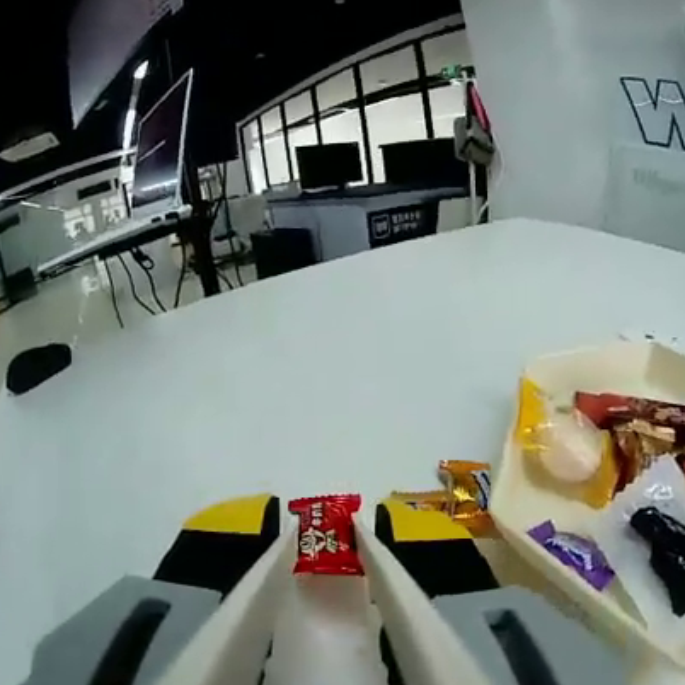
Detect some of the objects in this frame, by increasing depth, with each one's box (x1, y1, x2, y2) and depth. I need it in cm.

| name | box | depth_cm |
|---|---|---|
| purple candy packet | [528, 520, 615, 591] | 8.9 |
| yellow wrapped snack | [515, 378, 619, 508] | 12.0 |
| yellow wrapped snack | [389, 491, 452, 513] | 14.7 |
| yellow wrapped snack | [438, 460, 494, 537] | 14.9 |
| black computer mouse | [5, 342, 72, 395] | 31.7 |
| computer monitor | [131, 70, 193, 216] | 56.2 |
| computer monitor | [296, 143, 363, 191] | 254.2 |
| computer monitor | [380, 138, 469, 187] | 302.5 |

